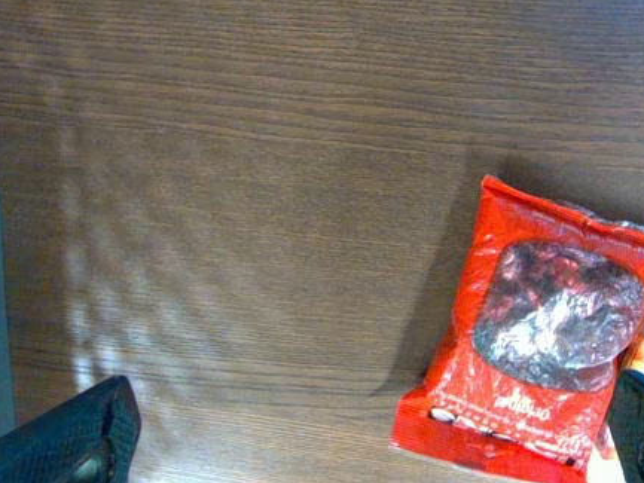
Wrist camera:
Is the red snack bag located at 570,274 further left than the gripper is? No
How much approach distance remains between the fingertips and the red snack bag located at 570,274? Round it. 6 inches
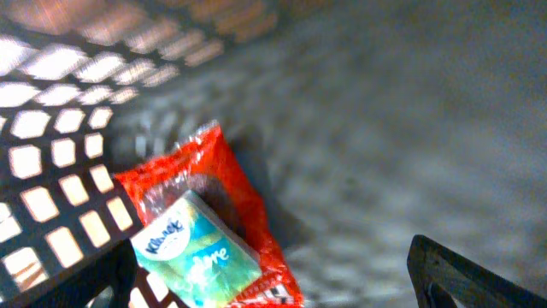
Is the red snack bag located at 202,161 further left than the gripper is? Yes
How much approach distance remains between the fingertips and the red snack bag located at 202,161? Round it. 4 inches
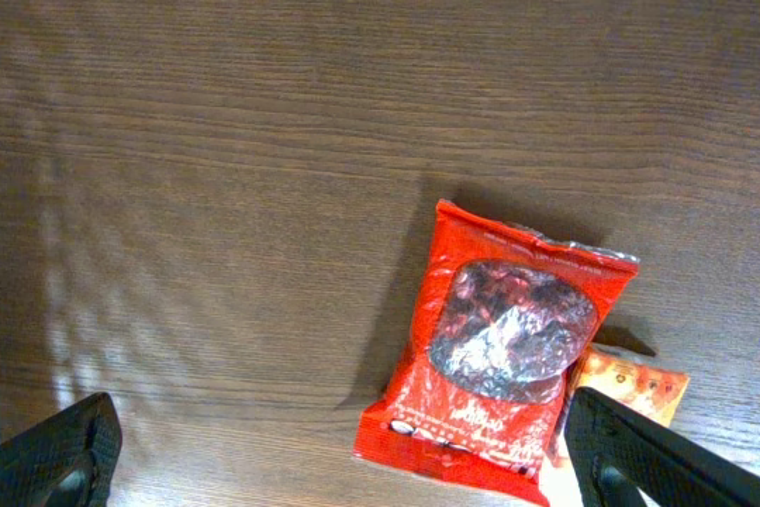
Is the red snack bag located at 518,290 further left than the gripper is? No
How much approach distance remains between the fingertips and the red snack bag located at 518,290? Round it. 6 inches
